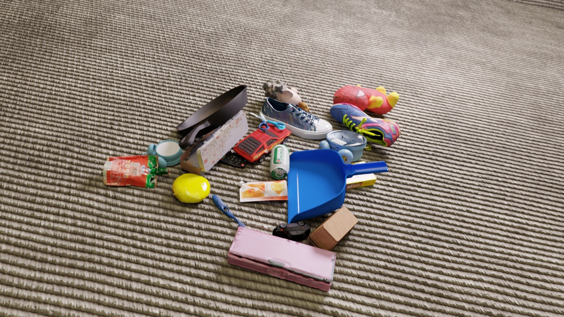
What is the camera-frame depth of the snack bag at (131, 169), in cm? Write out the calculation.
Edge pixels: (103, 171), (168, 171)
Physical span parallel to the image plane ~ 16.5 cm
Apparent span = 168 - 103 = 65 px
Focal length ~ 400 px
Depth = focal length * physical span / apparent span = 400 * 16.5 / 65 = 101.5 cm
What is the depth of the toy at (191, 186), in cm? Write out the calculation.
Edge pixels: (172, 188), (210, 188)
Physical span parallel to the image plane ~ 9.4 cm
Apparent span = 210 - 172 = 38 px
Depth = focal length * physical span / apparent span = 400 * 9.4 / 38 = 98.9 cm
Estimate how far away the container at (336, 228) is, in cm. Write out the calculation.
Edge pixels: (315, 246), (351, 212)
Physical span parallel to the image plane ~ 11.6 cm
Apparent span = sqrt((351 - 315)**2 + (246 - 212)**2) = 50 px
Depth = focal length * physical span / apparent span = 400 * 11.6 / 50 = 92.8 cm
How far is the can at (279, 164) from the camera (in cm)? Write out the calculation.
Edge pixels: (279, 144), (279, 179)
Physical span parallel to the image plane ~ 9.8 cm
Apparent span = 179 - 144 = 35 px
Depth = focal length * physical span / apparent span = 400 * 9.8 / 35 = 112.0 cm
